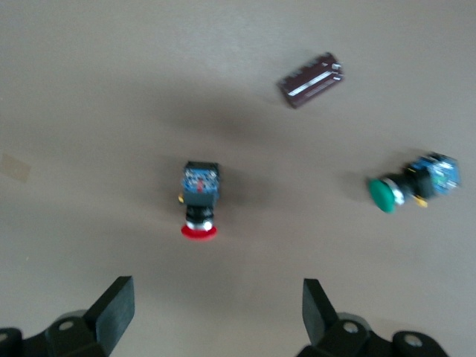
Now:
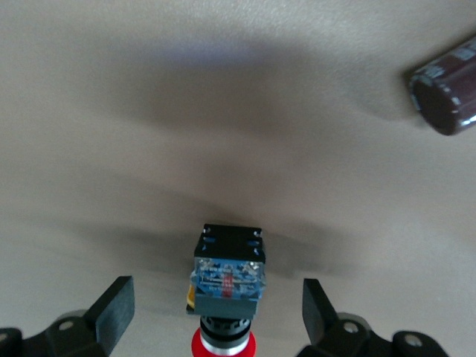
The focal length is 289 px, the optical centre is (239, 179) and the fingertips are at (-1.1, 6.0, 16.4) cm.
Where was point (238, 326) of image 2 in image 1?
[205, 211]
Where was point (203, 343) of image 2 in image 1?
[187, 225]
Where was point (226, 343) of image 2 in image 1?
[200, 221]
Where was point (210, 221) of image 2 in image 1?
[191, 159]
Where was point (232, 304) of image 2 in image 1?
[202, 197]
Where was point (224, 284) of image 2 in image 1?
[198, 184]
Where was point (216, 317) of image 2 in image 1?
[194, 206]
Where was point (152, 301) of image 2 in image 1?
[159, 212]
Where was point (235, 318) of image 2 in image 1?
[203, 206]
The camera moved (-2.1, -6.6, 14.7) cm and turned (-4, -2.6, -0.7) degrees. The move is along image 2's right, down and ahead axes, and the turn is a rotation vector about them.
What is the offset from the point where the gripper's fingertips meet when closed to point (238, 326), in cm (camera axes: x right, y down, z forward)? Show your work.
Same point in image 1: (205, 211)
Lens distortion: small
Corrected for the turn = (205, 211) rotated by (4, 2.6, 0.7) degrees = (218, 190)
Parallax in y = 190 − 326 = -136 px
Pixels from centre = 190 − 179 = 11 px
Depth = (focal length × move down − pixels from centre × move ahead) / parallax = (289 × (-6.6) − 11 × 14.7) / (-136) = (-1907.4 − 161.7) / (-136) = -2069.1 / (-136) = 15.2 cm
Right of the camera = (x − centre x) × depth / focal length = (238 − 239) × 15.2 / 289 = -0.1 cm
Down from the camera = (y − centre y) × depth / focal length = (326 − 179) × 15.2 / 289 = 7.7 cm
Offset = (right, down, depth) − fingertips = (-0.1, 7.7, 15.2) − (-1.1, 6.0, 16.4) = (1.0, 1.7, -1.2) cm
Would closing now pinch that exact spot? maybe
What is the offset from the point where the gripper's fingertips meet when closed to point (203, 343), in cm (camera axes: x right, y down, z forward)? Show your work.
Same point in image 1: (187, 225)
Lens distortion: small
Corrected for the turn = (187, 225) rotated by (4, 2.6, 0.7) degrees = (200, 204)
Parallax in y = 204 − 343 = -139 px
Pixels from centre = 204 − 179 = 25 px
Depth = (focal length × move down − pixels from centre × move ahead) / parallax = (289 × (-6.6) − 25 × 14.7) / (-139) = (-1907.4 − 367.5) / (-139) = -2274.9 / (-139) = 16.4 cm
Right of the camera = (x − centre x) × depth / focal length = (203 − 239) × 16.4 / 289 = -2.0 cm
Down from the camera = (y − centre y) × depth / focal length = (343 − 179) × 16.4 / 289 = 9.3 cm
Offset = (right, down, depth) − fingertips = (-2.0, 9.3, 16.4) − (-1.1, 6.0, 16.4) = (-0.9, 3.3, 0.0) cm
Would closing now pinch that exact spot? no
